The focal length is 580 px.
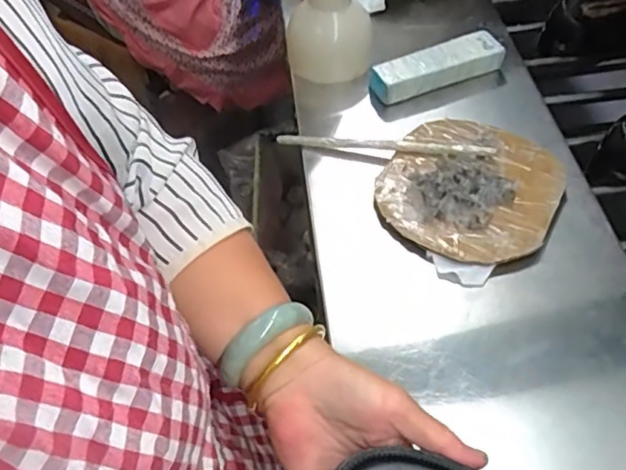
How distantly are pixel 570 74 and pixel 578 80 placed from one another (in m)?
0.012

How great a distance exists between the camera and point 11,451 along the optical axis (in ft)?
0.661

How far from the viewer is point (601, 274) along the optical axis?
449 millimetres

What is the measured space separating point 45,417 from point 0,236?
0.219 ft

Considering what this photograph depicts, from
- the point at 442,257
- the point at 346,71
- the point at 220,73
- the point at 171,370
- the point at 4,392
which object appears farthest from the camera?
the point at 220,73

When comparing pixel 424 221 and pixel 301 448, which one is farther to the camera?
pixel 424 221

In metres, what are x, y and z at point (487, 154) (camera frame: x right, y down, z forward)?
(0.152, -0.070, 0.507)

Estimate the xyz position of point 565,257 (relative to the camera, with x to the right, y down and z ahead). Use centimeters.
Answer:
(19.9, 1.8, 45.9)

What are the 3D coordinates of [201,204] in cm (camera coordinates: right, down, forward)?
(-7.5, -2.1, 38.9)

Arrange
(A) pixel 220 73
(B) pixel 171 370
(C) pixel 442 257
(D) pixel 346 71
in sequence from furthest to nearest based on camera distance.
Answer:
(A) pixel 220 73, (D) pixel 346 71, (C) pixel 442 257, (B) pixel 171 370

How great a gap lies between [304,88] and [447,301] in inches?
11.06

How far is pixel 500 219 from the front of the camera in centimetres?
46.8

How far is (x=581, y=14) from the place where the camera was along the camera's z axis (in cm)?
64.0

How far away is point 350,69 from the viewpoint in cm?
59.8

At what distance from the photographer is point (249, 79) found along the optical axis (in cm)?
118.9

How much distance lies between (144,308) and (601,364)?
32.7 centimetres

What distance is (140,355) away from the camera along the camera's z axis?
9.55 inches

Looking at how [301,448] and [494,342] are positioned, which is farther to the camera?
[494,342]

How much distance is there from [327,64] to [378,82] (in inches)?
2.45

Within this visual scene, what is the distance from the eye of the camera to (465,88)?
0.612 metres

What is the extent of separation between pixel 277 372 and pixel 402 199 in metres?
0.198

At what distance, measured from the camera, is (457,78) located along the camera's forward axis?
583mm

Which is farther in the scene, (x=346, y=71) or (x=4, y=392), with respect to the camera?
(x=346, y=71)
